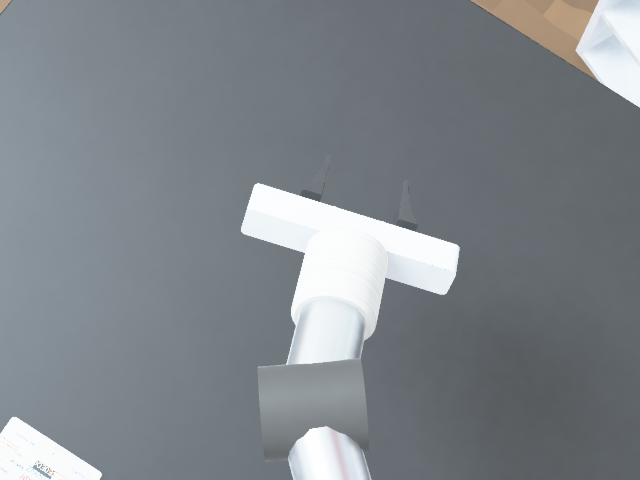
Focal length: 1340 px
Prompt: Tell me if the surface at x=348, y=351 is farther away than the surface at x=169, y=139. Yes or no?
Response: No

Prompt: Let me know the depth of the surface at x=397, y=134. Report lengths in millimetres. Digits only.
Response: 1123

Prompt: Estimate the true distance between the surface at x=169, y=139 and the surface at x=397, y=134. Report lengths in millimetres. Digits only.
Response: 191

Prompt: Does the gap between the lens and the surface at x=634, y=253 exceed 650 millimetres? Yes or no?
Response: Yes

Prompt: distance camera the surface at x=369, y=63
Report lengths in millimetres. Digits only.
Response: 1140

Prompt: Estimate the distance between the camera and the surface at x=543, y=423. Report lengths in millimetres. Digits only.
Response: 1061

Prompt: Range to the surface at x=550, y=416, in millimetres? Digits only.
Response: 1062

